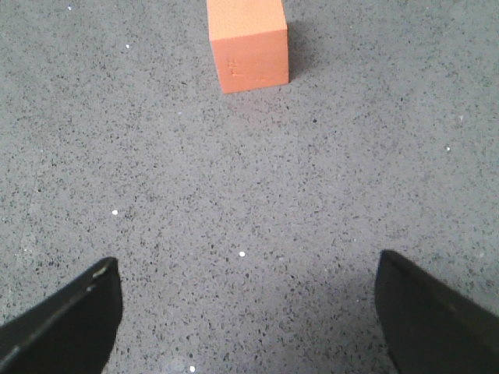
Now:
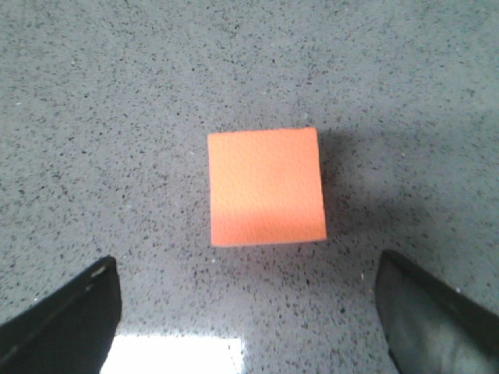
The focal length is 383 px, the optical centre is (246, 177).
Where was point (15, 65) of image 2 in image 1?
[77, 14]
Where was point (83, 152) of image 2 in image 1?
[122, 53]
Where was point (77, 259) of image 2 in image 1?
[117, 112]
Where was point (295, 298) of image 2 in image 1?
[279, 118]
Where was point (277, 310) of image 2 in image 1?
[265, 126]
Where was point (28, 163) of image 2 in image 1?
[84, 63]
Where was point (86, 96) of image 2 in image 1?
[124, 23]
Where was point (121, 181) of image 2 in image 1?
[148, 65]
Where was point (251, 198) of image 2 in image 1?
[235, 17]
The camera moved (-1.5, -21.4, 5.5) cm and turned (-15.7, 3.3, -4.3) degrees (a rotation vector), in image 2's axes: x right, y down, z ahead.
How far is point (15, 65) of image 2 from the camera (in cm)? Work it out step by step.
In image 1: (77, 14)
Lens distortion: small
Corrected for the turn = (77, 14) rotated by (15.7, -3.3, 4.3) degrees = (35, -156)
Shift in y = -156 - 65 = -221 px
Pixels from centre = -156 - 177 = -333 px
Depth = (focal length * move down - pixels from centre * move ahead) / shift = (383 * (-21.4) - (-333) * 5.5) / (-221) = (-8196.2 - (-1831.5)) / (-221) = -6364.7 / (-221) = 28.8 cm
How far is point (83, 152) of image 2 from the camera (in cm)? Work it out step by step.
In image 1: (122, 53)
Lens distortion: small
Corrected for the turn = (122, 53) rotated by (15.7, -3.3, 4.3) degrees = (92, -95)
Shift in y = -95 - 152 = -247 px
Pixels from centre = -95 - 177 = -272 px
Depth = (focal length * move down - pixels from centre * move ahead) / shift = (383 * (-21.4) - (-272) * 5.5) / (-247) = (-8196.2 - (-1496)) / (-247) = -6700.2 / (-247) = 27.1 cm
